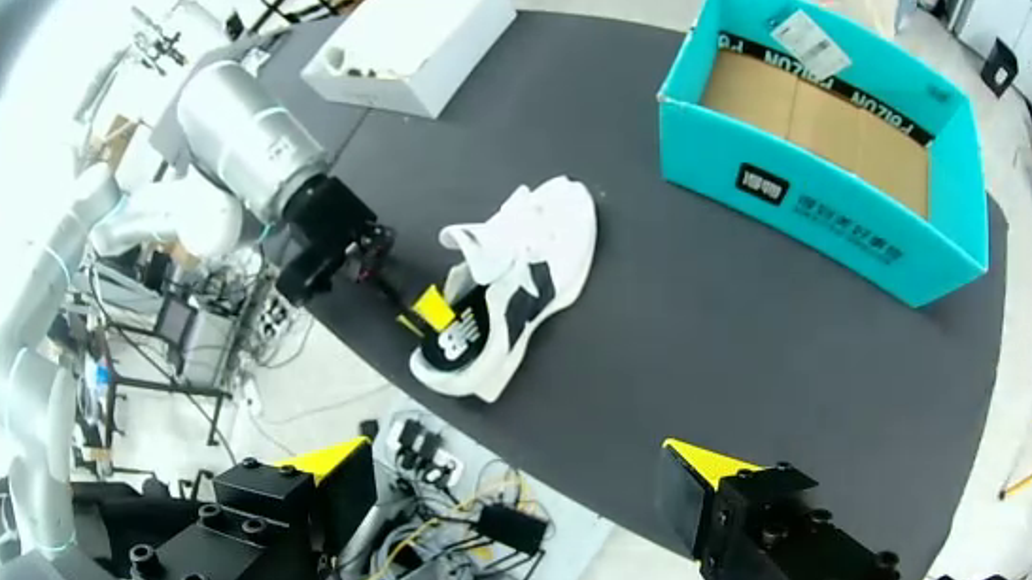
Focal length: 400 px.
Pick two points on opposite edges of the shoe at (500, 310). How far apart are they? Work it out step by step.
Physical size ≈ 24.6 cm
Opposite edges: (479, 399), (530, 188)
Apparent size = √((530 − 479)² + (399 − 188)²) = 217 px
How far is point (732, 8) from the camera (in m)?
0.391
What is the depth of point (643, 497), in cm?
39.9
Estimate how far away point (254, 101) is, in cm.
29.1
